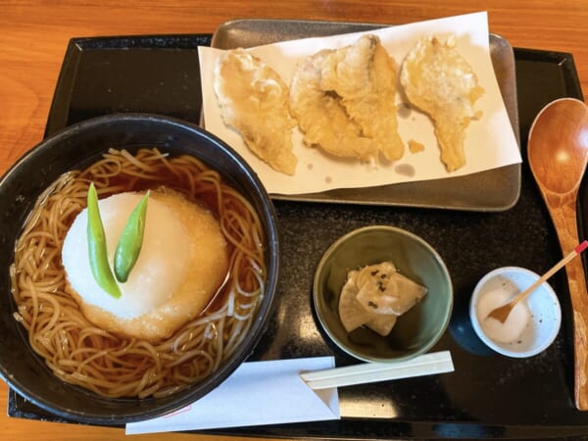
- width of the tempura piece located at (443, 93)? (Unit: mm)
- Close to 51 millimetres.
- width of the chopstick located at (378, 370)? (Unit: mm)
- Close to 11 millimetres.
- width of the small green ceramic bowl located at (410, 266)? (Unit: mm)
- Close to 92 millimetres.
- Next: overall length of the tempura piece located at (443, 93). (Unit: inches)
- 3.8 inches, roughly.
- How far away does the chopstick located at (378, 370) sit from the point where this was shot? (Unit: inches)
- The depth is 14.8 inches.
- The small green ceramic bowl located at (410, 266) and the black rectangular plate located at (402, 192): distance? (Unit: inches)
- roughly 2.2 inches
